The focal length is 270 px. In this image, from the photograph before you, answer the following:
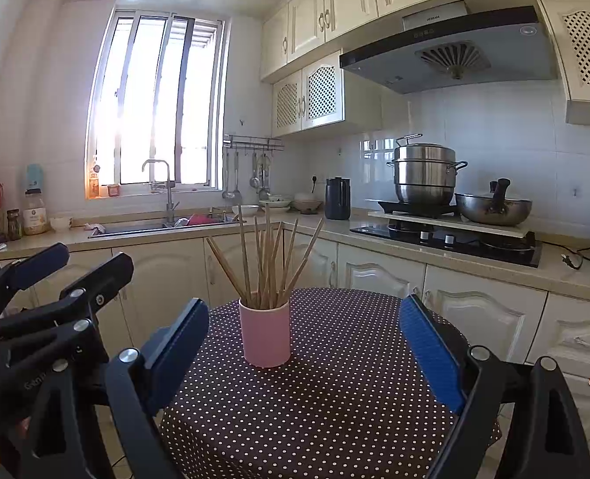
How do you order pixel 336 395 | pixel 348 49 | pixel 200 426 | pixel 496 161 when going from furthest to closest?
pixel 348 49 → pixel 496 161 → pixel 336 395 → pixel 200 426

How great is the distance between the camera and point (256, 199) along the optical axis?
6.534 ft

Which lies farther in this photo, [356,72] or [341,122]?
[341,122]

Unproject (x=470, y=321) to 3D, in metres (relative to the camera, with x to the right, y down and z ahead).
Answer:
(0.535, 0.261, 0.681)

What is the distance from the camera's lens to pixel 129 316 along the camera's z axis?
41.92 inches

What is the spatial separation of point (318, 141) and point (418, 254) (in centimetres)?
141.3

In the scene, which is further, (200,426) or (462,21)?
(462,21)

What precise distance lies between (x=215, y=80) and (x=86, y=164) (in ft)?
3.65

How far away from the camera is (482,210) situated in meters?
0.76

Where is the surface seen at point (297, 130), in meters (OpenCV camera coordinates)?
(0.016, -0.719, 1.693)

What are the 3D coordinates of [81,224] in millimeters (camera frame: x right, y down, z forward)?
(-1303, -72, 1274)

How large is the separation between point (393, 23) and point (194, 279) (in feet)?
5.08

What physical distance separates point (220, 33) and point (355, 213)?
5.814 feet

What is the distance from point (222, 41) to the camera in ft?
5.44

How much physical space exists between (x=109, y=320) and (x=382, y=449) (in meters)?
1.23

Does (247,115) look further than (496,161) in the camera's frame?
Yes

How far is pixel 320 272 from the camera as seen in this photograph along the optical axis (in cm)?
124.9

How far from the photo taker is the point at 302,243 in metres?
1.34

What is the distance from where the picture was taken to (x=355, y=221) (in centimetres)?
142.7

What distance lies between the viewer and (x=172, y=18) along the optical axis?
4.580 ft

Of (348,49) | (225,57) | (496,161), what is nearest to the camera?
(496,161)

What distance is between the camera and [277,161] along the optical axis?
6.672 feet

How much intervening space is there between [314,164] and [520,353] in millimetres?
1835
